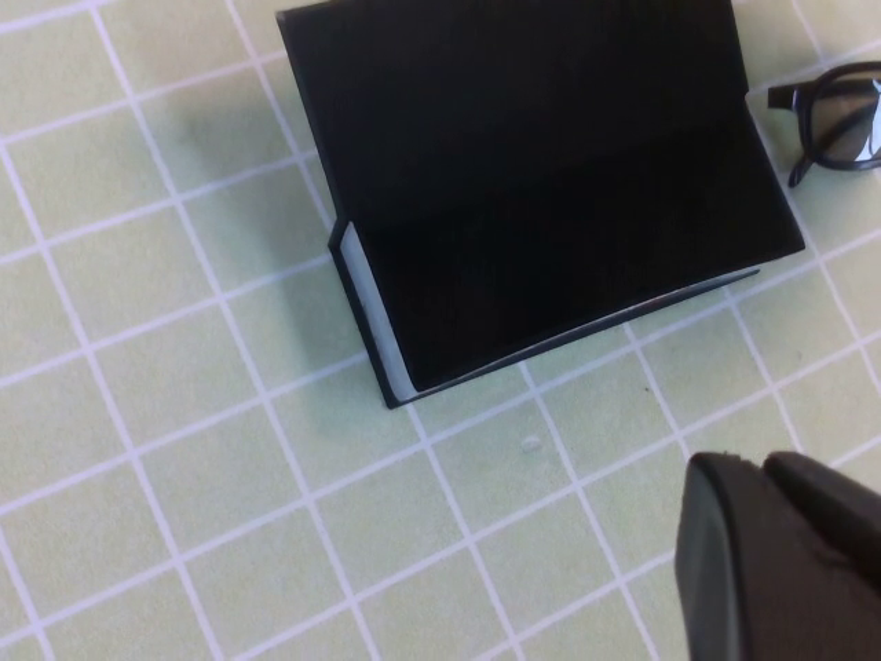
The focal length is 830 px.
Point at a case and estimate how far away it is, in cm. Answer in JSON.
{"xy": [536, 178], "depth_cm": 29.2}
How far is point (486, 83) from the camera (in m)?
0.285
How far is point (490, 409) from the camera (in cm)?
32.4
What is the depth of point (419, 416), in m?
0.318
